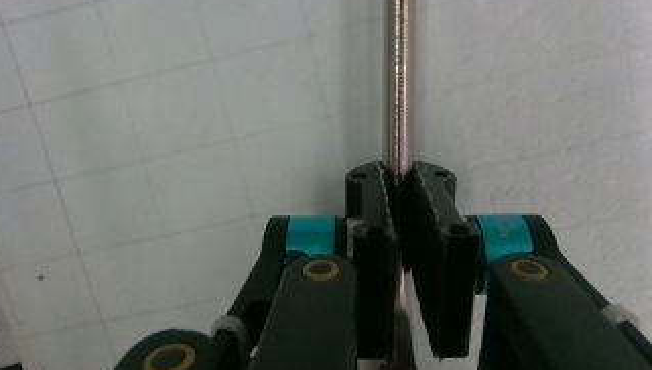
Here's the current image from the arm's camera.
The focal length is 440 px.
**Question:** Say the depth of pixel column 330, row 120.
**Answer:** 10.6 centimeters

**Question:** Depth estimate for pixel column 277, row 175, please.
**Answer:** 11.0 centimeters

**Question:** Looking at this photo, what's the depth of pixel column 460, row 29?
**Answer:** 10.1 centimeters

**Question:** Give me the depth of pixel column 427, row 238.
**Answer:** 7.8 centimeters

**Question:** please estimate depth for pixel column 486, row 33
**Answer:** 10.0 centimeters

